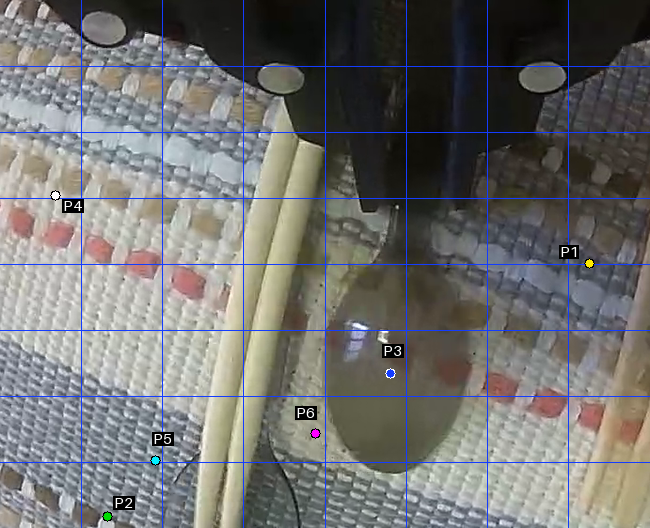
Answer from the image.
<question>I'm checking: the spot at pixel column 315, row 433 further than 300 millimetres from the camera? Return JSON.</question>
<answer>{"result": false}</answer>
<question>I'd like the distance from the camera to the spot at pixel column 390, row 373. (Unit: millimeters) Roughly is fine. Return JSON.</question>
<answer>{"result_mm": 118}</answer>
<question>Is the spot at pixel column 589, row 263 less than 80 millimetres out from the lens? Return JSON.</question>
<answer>{"result": false}</answer>
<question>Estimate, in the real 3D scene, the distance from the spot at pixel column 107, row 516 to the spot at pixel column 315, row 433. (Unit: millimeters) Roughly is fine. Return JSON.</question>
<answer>{"result_mm": 61}</answer>
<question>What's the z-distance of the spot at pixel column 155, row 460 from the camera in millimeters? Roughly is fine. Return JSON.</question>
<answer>{"result_mm": 130}</answer>
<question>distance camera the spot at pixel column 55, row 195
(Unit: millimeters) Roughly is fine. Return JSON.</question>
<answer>{"result_mm": 132}</answer>
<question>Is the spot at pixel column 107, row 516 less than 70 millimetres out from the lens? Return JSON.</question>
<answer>{"result": false}</answer>
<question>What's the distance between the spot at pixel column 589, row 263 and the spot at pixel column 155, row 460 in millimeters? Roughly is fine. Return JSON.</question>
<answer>{"result_mm": 111}</answer>
